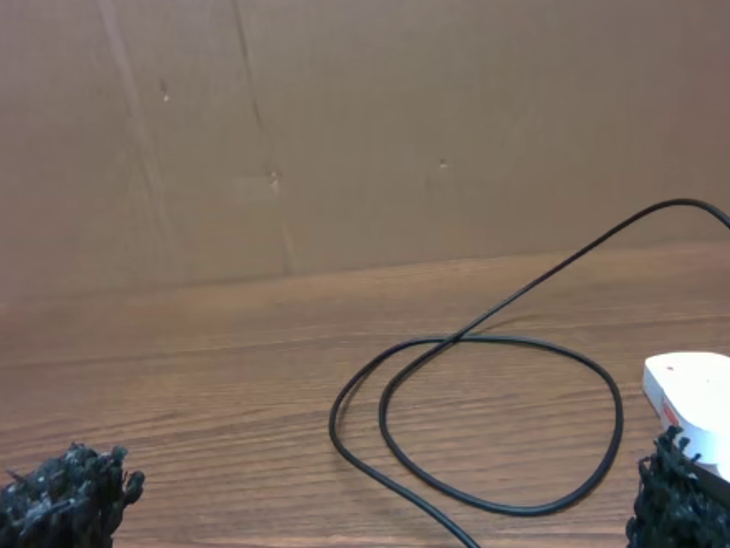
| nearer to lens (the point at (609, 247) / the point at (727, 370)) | the point at (727, 370) |
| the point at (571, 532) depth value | 288 mm |
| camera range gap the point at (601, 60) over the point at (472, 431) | 165 mm |
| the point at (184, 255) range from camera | 675 mm |
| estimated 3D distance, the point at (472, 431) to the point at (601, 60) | 401 mm |
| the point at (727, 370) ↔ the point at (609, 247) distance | 321 mm |
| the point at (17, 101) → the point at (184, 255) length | 246 mm |
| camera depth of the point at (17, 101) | 614 mm |
